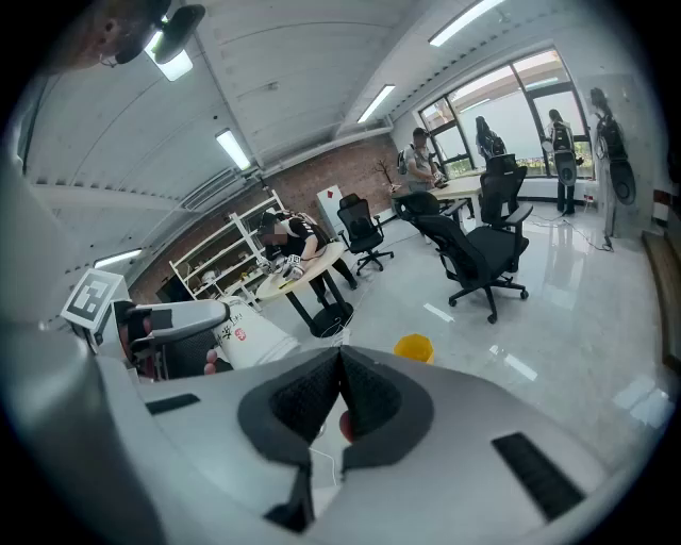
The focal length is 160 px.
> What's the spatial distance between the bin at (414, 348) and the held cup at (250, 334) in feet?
4 ft
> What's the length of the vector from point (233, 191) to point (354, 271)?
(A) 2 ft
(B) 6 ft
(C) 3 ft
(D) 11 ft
D
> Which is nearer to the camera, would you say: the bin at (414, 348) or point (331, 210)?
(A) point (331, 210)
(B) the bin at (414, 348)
B
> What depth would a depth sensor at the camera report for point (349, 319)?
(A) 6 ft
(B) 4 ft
A
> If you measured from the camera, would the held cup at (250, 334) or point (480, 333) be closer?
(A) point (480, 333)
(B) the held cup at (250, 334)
B
